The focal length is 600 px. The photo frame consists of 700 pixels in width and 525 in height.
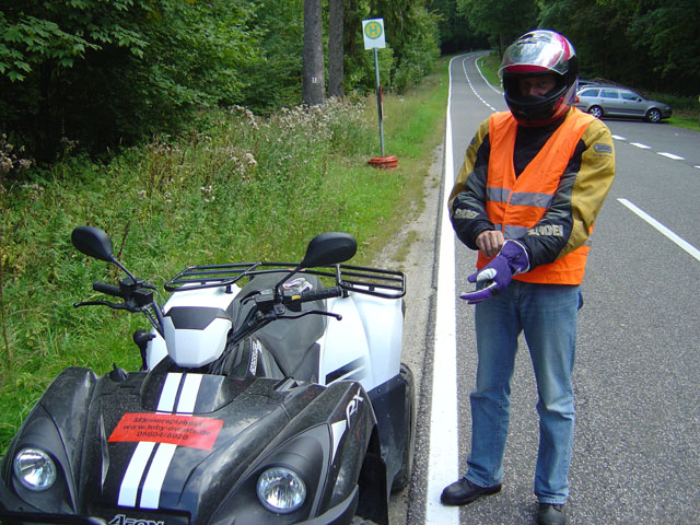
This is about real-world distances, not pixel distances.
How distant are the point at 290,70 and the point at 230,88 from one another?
13056 millimetres

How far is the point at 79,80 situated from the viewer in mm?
8578

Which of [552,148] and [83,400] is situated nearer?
[83,400]

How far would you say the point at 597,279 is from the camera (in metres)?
6.46

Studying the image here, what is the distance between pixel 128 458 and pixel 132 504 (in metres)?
0.14

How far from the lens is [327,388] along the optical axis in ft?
7.09

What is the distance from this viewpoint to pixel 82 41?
21.8ft

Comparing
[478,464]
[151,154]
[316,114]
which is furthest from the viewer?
[316,114]

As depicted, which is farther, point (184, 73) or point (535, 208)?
point (184, 73)

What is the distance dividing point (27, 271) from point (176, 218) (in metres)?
1.60

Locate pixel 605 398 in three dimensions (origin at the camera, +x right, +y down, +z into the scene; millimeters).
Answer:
(1708, 911, 3998)

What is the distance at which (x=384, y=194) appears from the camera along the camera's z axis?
33.3 ft

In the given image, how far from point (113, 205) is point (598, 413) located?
4.95m

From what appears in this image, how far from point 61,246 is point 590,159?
176 inches

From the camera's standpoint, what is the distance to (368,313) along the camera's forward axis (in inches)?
118

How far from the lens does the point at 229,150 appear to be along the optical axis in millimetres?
7930

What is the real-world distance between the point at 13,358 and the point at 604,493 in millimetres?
3615

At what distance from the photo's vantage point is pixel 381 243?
299 inches

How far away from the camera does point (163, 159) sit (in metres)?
7.20

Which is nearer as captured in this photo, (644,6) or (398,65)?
(644,6)

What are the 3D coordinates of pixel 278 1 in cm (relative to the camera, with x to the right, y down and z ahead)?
(-309, -1126, 2581)

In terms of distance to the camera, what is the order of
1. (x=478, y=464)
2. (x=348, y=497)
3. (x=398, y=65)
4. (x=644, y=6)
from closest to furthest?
(x=348, y=497) → (x=478, y=464) → (x=644, y=6) → (x=398, y=65)

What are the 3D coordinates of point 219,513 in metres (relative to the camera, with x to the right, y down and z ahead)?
(-0.37, 0.70, 1.68)
